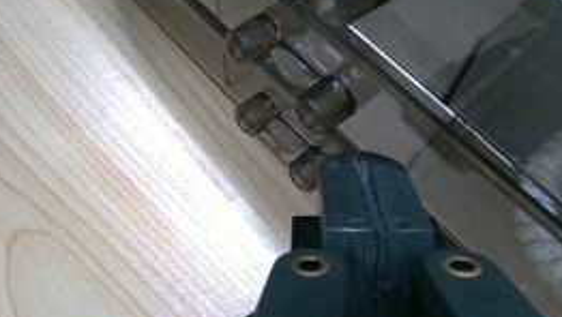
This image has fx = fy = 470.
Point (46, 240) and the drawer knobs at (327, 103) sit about 11 centimetres from each other.
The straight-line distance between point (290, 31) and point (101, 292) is 9 centimetres.
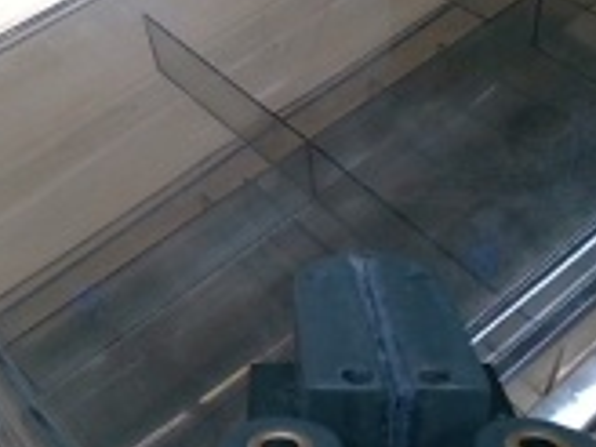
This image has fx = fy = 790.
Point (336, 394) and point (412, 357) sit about 1 centimetre from each other.
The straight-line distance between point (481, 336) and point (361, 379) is 3 centimetres.
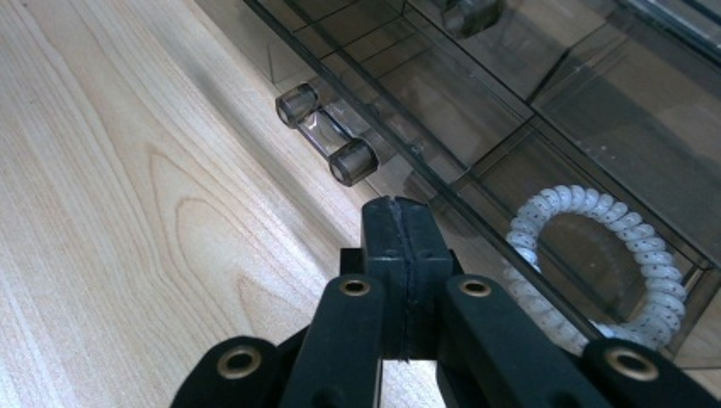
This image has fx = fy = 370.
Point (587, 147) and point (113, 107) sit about 19 centimetres from each other.
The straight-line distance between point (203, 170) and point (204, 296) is 5 centimetres.
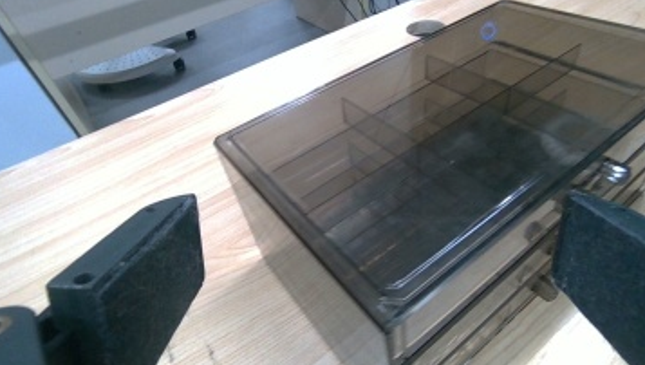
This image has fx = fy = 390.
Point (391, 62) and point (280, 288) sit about 16 centimetres from each other.
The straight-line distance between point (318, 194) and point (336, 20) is 177 centimetres.
